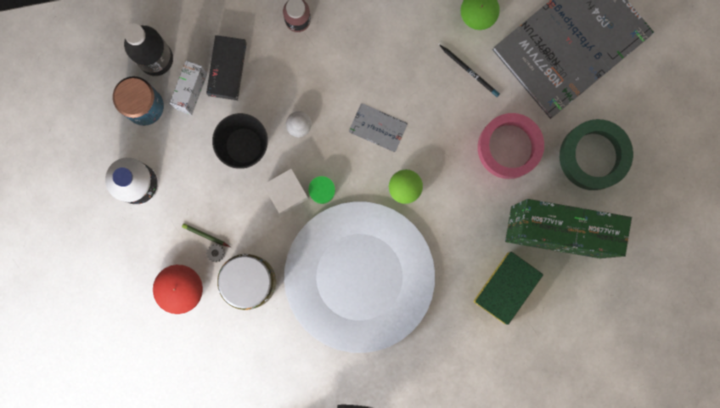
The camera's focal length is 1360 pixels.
In the real scene, the bottle at (x=132, y=181) and the box at (x=568, y=229) are separated by 2.2 ft, point to point.
Taking depth into account, the cube at (x=285, y=191) and the pen at (x=469, y=70) are 1.2 ft apart.
Taking depth into account, the spot at (x=596, y=369) and the spot at (x=82, y=187) are 3.0 ft apart.
From the viewpoint of this photo, the cube at (x=285, y=191) is 7.3 ft away.
The z-distance from the camera to the bottle at (x=132, y=181) is 6.9 ft.
The camera depth at the pen at (x=469, y=70) is 7.4 ft.
The distance between the lens and the box at (x=568, y=229) is 6.7 ft.
